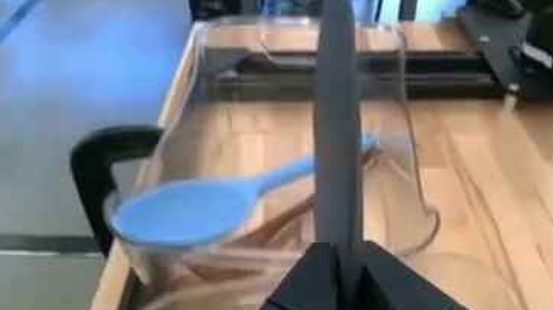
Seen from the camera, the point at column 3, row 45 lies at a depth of 2.53 metres.
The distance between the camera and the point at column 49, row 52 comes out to 2.44 metres.
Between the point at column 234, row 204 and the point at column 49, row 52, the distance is 2.44 metres.
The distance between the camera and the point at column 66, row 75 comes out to 2.27 metres.
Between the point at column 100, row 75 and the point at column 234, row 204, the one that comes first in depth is the point at column 234, row 204.
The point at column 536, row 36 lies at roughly 0.49 metres from the camera.
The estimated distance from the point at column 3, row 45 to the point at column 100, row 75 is 0.65 metres.
